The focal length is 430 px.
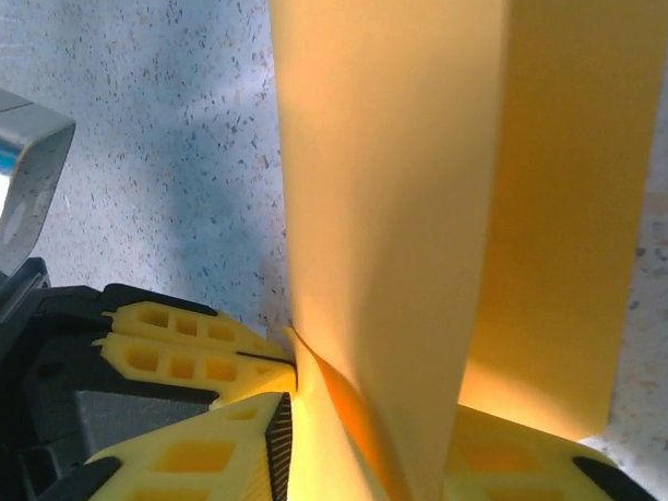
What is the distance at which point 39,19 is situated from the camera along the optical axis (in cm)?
27.3

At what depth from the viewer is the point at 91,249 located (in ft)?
0.987

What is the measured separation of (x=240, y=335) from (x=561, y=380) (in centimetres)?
10.4

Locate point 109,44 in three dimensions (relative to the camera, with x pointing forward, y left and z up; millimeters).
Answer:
(213, 112, 103)

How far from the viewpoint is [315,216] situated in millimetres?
123

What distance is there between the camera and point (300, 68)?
118mm

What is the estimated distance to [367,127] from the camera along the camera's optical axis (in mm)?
100

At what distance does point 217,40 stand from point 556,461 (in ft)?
0.512

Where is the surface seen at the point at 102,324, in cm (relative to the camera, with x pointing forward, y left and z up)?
(13.1, 7.2, -2.3)

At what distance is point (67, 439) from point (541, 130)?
0.140 metres

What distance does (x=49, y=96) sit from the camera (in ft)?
0.967

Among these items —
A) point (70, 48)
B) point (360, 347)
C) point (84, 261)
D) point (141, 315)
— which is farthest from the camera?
point (84, 261)

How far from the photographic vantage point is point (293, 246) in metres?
0.142

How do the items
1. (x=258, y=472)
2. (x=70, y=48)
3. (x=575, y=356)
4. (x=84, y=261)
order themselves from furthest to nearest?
(x=84, y=261), (x=70, y=48), (x=575, y=356), (x=258, y=472)

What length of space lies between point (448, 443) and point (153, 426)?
3.37 inches

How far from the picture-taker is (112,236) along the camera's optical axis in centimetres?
26.4

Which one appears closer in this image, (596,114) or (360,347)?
(596,114)

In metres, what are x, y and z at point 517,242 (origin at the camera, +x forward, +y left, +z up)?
(0.091, -0.039, 0.002)

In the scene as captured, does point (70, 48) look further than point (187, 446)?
Yes

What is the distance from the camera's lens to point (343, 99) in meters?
0.105

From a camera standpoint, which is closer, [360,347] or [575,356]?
[575,356]

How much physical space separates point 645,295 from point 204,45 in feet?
0.512
